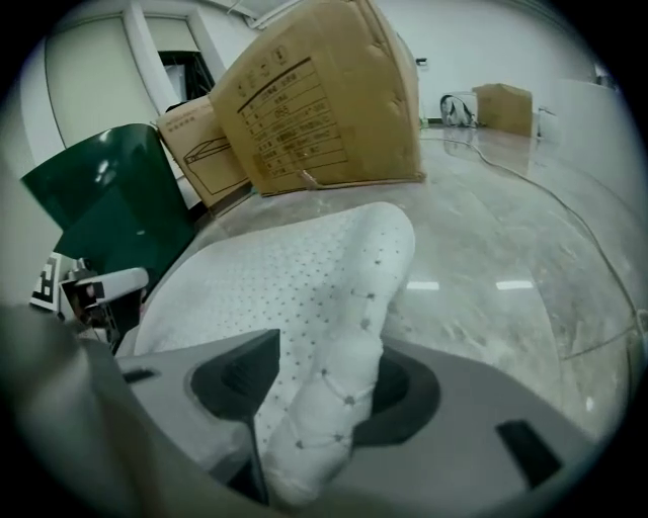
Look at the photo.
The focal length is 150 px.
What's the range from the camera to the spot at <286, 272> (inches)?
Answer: 8.2 in.
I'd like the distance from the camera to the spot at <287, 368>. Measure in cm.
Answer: 11.7 cm.
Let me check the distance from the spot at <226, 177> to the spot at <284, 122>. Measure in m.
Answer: 0.466 m.
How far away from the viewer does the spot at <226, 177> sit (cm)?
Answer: 60.9 cm.
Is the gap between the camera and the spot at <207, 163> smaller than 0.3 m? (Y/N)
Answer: N.
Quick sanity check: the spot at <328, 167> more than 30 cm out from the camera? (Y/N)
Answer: Y.
